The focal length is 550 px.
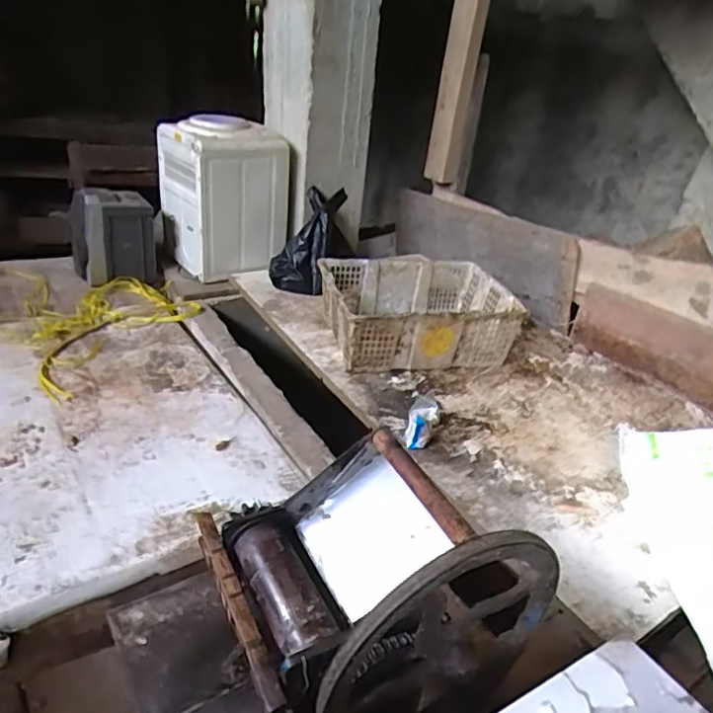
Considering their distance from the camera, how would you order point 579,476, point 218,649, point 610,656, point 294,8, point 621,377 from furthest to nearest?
point 294,8, point 621,377, point 579,476, point 218,649, point 610,656

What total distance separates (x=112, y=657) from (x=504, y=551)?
119.2 cm

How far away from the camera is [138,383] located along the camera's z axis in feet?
4.065

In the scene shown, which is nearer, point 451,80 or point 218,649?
point 218,649

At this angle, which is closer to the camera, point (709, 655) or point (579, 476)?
point (709, 655)

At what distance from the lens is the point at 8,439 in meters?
1.025

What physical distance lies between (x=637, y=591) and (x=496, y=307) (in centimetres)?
81.2

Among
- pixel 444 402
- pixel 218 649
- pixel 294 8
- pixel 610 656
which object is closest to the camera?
pixel 610 656

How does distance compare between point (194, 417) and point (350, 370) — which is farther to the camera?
point (350, 370)

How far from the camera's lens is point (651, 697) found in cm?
48.8

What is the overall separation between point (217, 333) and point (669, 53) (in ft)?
7.241

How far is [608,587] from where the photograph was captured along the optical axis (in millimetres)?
853

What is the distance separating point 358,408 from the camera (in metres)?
1.219

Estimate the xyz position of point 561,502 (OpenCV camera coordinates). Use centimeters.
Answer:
(37.6, 26.7, 101.4)

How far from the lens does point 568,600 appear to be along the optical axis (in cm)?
82.0

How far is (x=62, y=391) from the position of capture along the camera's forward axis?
117.0cm

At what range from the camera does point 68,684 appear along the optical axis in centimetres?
125.4

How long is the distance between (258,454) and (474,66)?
1533 millimetres

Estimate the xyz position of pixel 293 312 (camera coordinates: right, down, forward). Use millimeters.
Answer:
(-176, -123, 1547)

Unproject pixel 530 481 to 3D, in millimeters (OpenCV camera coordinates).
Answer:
(331, 237, 1050)

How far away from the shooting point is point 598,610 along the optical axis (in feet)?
2.665

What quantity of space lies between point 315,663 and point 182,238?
4.930 ft

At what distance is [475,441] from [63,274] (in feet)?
4.460
